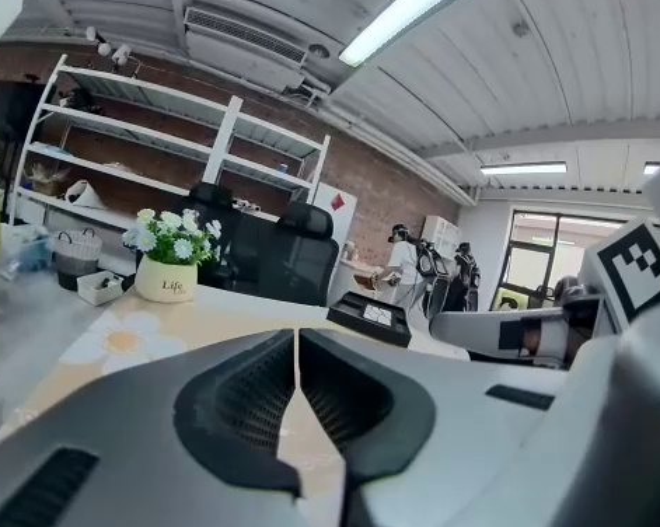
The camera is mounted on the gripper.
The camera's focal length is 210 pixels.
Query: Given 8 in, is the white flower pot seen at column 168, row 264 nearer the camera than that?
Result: no
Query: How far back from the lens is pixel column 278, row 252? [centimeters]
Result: around 112.6 cm
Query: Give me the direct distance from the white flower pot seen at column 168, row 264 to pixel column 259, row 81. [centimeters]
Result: around 259.1 cm
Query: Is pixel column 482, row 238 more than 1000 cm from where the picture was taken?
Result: no
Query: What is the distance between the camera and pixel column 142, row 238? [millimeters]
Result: around 261 mm
